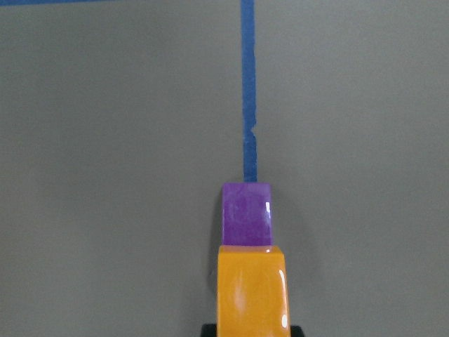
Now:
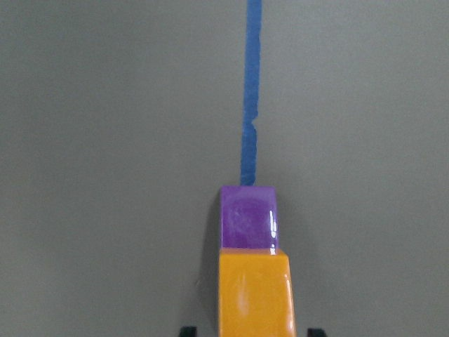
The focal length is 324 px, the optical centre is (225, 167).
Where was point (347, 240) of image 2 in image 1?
[342, 231]
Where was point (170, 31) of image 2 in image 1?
[174, 53]
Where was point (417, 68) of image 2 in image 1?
[402, 69]
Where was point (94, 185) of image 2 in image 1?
[117, 193]
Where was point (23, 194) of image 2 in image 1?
[58, 204]
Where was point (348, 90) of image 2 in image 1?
[338, 94]
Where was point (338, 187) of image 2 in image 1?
[332, 184]
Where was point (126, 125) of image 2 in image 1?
[141, 139]
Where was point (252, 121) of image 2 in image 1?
[252, 129]
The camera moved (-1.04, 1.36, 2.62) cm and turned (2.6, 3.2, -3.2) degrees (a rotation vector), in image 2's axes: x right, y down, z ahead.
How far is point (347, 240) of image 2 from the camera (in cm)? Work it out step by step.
Same point in image 1: (342, 231)
Lens distortion: small
Corrected for the turn = (342, 231) rotated by (-2.6, -3.2, 3.2) degrees = (319, 251)
Disparity in x = 319 - 347 = -28 px
Pixels from centre = 319 - 225 = 94 px
Depth = (focal length * move right - pixels from centre * move ahead) / disparity = (324 * (-1.04) - 94 * 2.62) / (-28) = (-336.96 - 246.28) / (-28) = -583.24 / (-28) = 20.8 cm
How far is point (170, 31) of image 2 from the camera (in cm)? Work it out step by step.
Same point in image 1: (174, 53)
Lens distortion: small
Corrected for the turn = (174, 53) rotated by (-2.6, -3.2, 3.2) degrees = (162, 65)
Disparity in y = 65 - 31 = 34 px
Pixels from centre = 65 - 167 = -102 px
Depth = (focal length * move down - pixels from centre * move ahead) / disparity = (324 * 1.36 - (-102) * 2.62) / 34 = (440.64 - (-267.24)) / 34 = 707.88 / 34 = 20.8 cm
